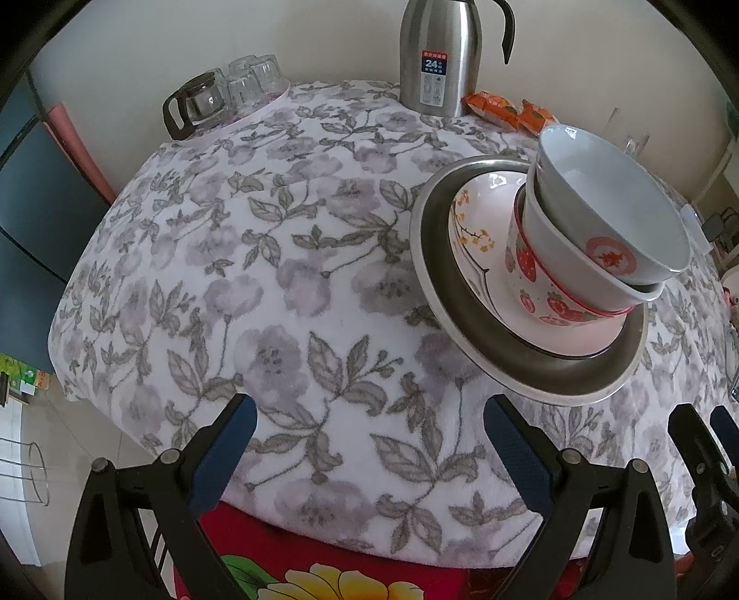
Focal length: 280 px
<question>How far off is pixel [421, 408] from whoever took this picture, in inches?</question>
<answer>8.2</answer>
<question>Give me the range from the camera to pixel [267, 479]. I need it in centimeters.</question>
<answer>19.0</answer>
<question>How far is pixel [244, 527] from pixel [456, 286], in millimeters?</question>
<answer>252</answer>
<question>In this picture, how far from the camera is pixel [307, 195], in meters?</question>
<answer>0.295</answer>
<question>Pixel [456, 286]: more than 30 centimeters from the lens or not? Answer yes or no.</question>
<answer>No</answer>
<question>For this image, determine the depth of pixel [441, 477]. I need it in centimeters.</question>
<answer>18.5</answer>
